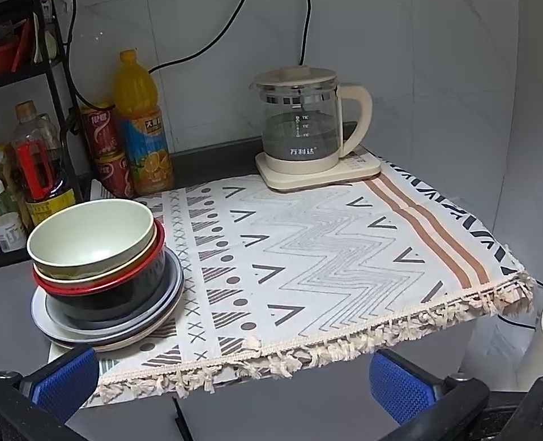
* **the point at (66, 180) distance from the point at (479, 79) (mm):** 1039
* **green bowl position in the image:** (93, 237)
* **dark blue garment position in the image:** Not in the image
